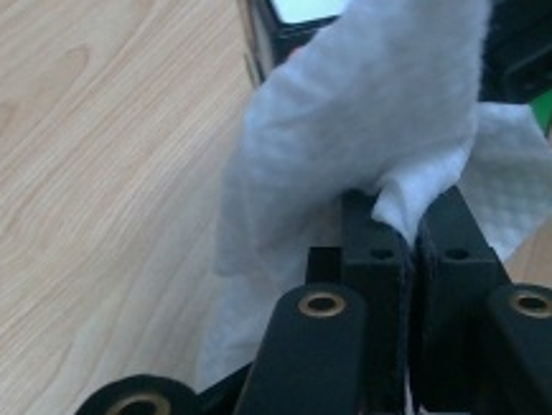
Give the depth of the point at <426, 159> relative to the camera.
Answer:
Approx. 8.8cm
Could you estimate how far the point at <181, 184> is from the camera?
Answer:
Approx. 21.6cm
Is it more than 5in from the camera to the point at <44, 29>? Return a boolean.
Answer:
True
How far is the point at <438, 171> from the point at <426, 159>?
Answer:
Approx. 0.3cm
